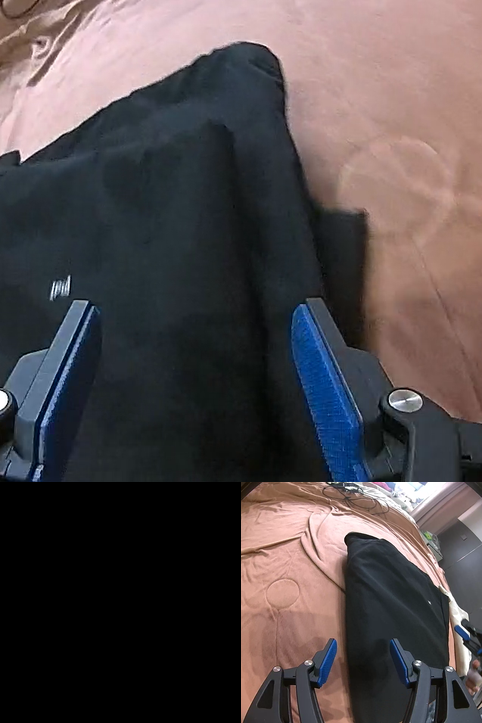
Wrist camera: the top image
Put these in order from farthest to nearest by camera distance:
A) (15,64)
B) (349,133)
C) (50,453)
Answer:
(15,64)
(349,133)
(50,453)

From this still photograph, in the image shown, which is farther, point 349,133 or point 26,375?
point 349,133

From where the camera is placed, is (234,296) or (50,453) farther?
(234,296)

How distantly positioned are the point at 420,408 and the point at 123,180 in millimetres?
164

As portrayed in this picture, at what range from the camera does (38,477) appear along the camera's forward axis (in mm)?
65

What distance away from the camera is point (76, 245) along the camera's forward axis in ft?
0.678

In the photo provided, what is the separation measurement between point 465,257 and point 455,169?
1.58 inches

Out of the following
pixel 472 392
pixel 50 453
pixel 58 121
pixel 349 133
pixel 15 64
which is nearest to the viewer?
pixel 50 453

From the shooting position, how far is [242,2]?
333 millimetres

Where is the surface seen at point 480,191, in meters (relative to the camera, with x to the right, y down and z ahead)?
(0.100, -0.018, 0.176)

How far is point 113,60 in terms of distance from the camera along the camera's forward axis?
0.418 m

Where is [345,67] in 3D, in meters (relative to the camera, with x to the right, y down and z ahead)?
(0.060, -0.095, 0.245)

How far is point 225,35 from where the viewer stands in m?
0.323

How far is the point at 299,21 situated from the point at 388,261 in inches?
7.13

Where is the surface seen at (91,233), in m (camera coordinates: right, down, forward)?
(-0.067, -0.003, 0.204)

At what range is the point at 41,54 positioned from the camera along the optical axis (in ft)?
1.779

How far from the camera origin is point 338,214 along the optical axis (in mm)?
202

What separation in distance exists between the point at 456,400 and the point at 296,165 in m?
0.113

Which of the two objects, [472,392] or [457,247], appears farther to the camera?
[457,247]

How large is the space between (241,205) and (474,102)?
0.120m

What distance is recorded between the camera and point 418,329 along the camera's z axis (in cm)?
17.0

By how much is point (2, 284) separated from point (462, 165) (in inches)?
9.25

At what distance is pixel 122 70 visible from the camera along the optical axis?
0.394 m
